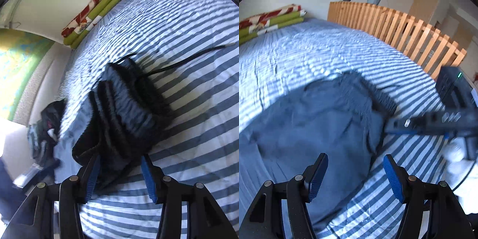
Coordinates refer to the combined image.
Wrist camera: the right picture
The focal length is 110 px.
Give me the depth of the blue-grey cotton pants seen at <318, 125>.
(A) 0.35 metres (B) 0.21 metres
B
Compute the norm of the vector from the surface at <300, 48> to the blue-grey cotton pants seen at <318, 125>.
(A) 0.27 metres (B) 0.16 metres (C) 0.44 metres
C
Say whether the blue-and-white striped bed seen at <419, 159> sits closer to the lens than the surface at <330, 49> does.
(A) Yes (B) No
A
